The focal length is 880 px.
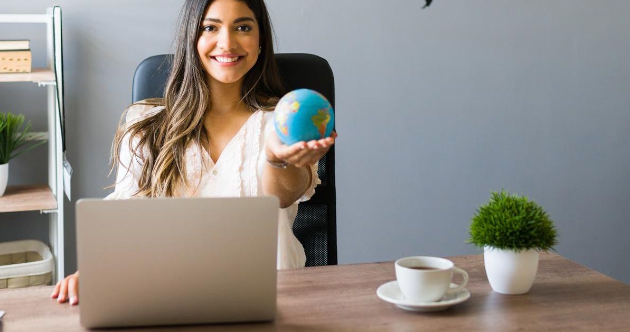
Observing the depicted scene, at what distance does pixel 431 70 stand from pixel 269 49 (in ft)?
4.22

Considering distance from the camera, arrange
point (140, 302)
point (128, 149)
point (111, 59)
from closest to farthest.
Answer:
point (140, 302)
point (128, 149)
point (111, 59)

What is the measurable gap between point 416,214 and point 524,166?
47 centimetres

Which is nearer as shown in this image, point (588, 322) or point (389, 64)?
point (588, 322)

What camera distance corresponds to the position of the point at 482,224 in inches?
58.9

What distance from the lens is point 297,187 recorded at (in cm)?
185

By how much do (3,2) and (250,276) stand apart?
5.82 ft

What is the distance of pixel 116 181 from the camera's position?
2.08 meters

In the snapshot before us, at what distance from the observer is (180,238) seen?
1247 millimetres

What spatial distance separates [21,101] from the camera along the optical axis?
279cm

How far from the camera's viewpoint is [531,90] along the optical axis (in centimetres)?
330

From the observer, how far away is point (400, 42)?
10.3ft

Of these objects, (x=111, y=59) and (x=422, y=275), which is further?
(x=111, y=59)

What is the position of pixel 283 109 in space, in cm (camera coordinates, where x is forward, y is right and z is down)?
(147, -5, -9)

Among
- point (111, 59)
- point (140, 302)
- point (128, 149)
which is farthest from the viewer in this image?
point (111, 59)

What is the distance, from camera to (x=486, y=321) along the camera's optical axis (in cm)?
134

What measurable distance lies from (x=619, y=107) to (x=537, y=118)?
1.20 ft

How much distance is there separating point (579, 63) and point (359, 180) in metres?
0.98

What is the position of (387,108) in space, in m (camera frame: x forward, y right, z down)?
(3.14, 0.26, -0.20)

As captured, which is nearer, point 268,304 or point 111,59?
point 268,304

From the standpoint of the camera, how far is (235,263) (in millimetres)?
1278

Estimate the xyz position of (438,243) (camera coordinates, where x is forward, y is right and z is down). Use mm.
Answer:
(3261, 457, 289)

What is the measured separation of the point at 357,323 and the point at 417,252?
1.94m
